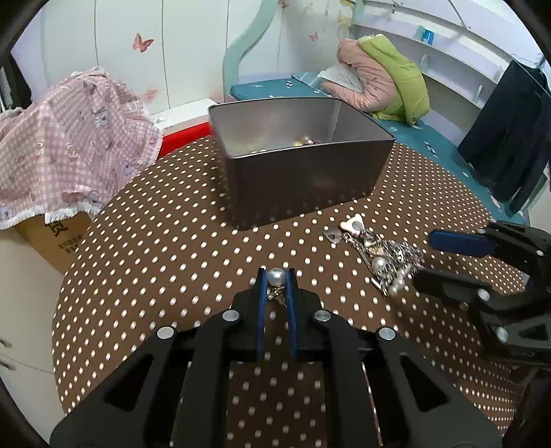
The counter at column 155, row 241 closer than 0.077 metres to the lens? No
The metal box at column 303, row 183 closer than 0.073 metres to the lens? No
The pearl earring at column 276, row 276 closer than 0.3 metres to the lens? Yes
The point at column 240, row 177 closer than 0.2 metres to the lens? Yes
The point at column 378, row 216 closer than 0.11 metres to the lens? No
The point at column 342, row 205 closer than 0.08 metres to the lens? No
